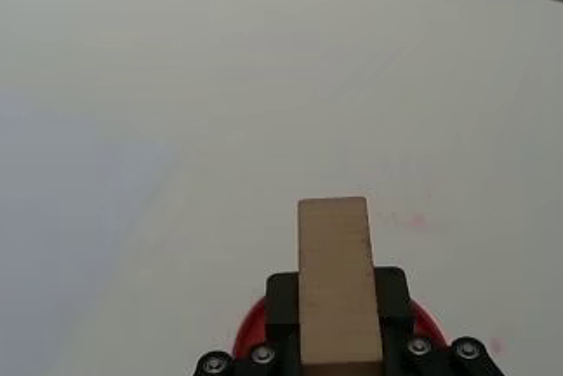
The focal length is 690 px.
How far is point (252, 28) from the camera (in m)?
0.338
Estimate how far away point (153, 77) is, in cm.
30.7
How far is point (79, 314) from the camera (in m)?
0.218
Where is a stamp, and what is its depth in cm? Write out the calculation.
Position in the image: (337, 291)
Edge pixels: (299, 309), (376, 304)
Apparent span = sqrt((376 - 299)**2 + (309 - 304)**2) = 77 px
True span ~ 1.8 cm
Distance = focal length * true span / apparent span = 690 * 1.8 / 77 = 16.1 cm
